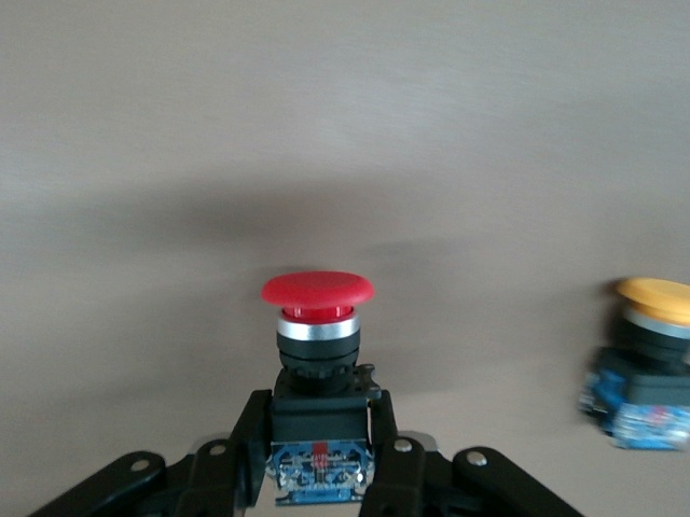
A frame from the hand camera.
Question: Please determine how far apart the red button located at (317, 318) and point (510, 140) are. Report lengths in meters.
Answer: 0.120

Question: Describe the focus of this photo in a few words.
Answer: Slightly soft, with blur at the right

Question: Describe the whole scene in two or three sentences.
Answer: A black gripper reaches in from the bottom edge, with its two fingers on either side of a red mushroom-head push button that has a silver collar, a black body and a translucent blue base. A similar button with a yellow-orange cap lies to the right, partly cut off by the edge of the photo. Both are in front of a plain, greyish surface with soft shadows.

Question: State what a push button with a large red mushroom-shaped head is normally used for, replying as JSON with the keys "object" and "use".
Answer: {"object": "red mushroom-head push button", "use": "stopping a machine quickly, usually as an emergency stop"}

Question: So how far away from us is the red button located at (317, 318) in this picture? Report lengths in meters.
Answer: 0.141

